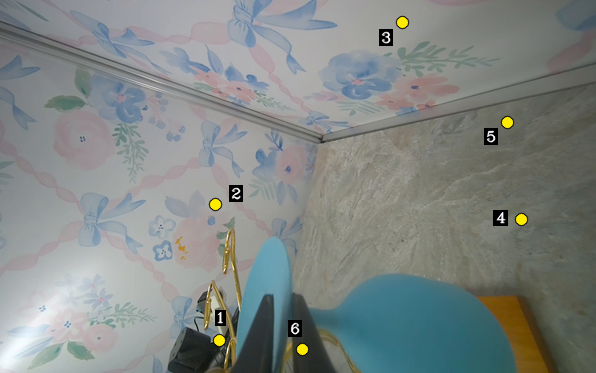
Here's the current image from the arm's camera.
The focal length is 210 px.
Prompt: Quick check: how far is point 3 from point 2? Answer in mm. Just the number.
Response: 645

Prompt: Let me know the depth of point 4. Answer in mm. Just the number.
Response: 261

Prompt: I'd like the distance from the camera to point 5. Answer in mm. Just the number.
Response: 292

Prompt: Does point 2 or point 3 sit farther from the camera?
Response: point 2

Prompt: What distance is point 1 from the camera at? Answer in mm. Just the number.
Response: 447

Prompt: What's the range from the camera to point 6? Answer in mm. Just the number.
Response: 63

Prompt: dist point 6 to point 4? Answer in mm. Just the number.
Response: 355

